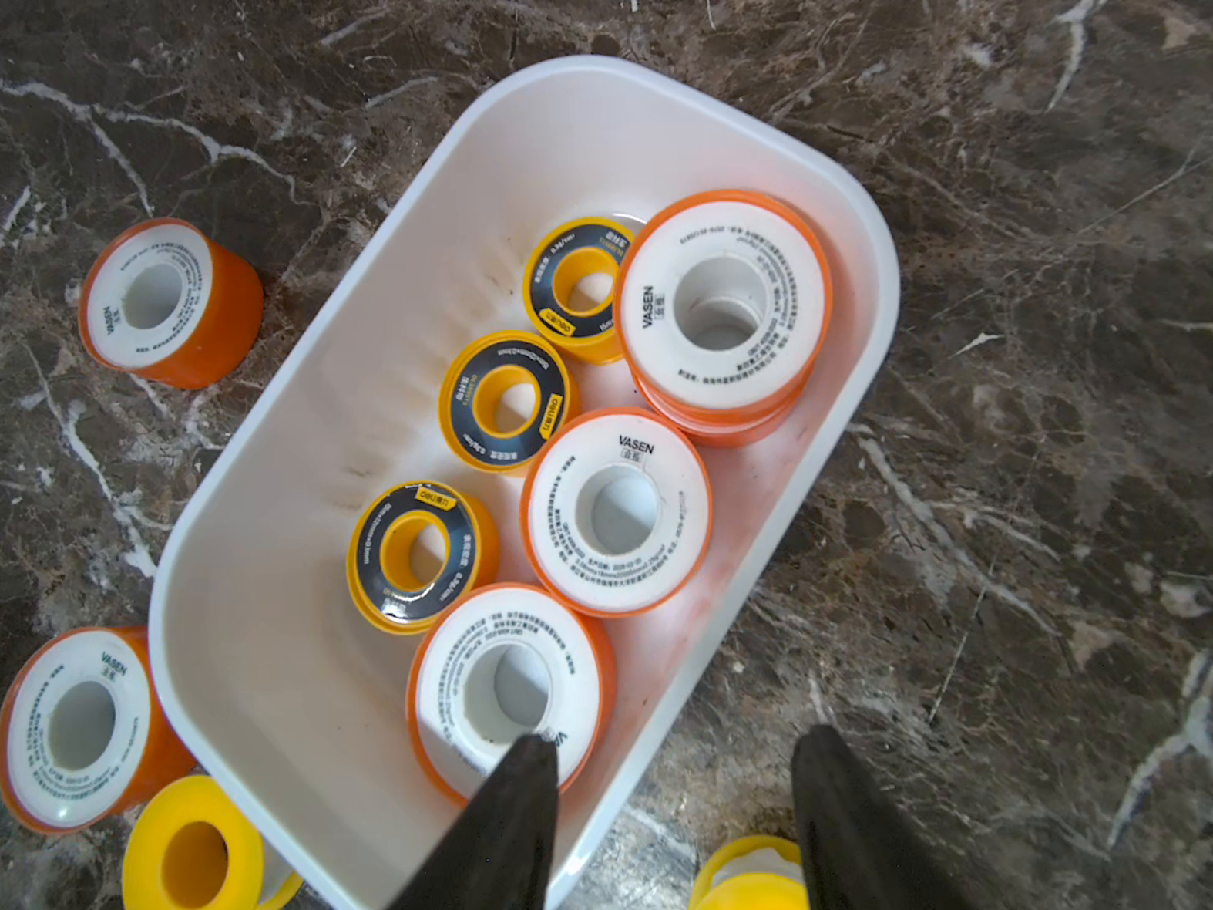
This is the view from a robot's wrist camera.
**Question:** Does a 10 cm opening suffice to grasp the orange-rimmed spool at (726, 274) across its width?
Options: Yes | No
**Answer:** Yes

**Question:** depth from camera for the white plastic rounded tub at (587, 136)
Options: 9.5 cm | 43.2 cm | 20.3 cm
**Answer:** 20.3 cm

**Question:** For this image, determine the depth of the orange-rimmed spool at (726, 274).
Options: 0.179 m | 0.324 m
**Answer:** 0.179 m

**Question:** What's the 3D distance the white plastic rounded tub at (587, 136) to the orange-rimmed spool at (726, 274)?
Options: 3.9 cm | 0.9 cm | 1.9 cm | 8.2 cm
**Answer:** 8.2 cm

